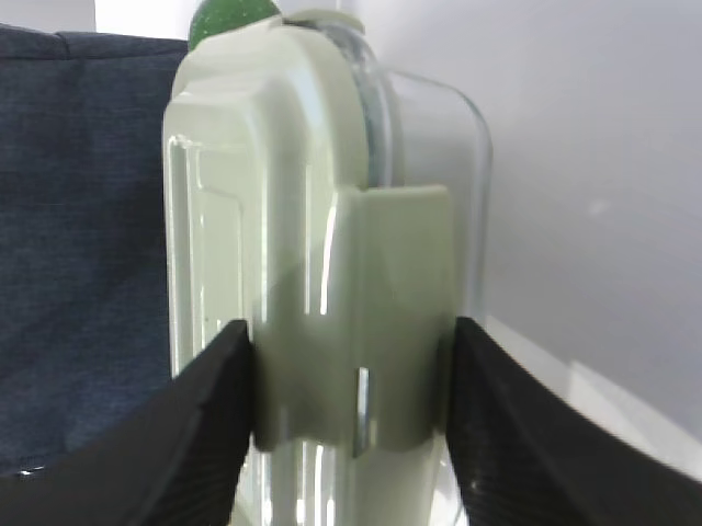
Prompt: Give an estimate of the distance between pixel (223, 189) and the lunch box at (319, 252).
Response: 4.0 cm

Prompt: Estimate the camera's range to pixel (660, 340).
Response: 9.9 cm

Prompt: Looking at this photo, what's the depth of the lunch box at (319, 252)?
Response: 9.1 cm

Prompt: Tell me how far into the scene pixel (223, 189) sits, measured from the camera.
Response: 12.0 cm

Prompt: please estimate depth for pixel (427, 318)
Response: 9.9 cm

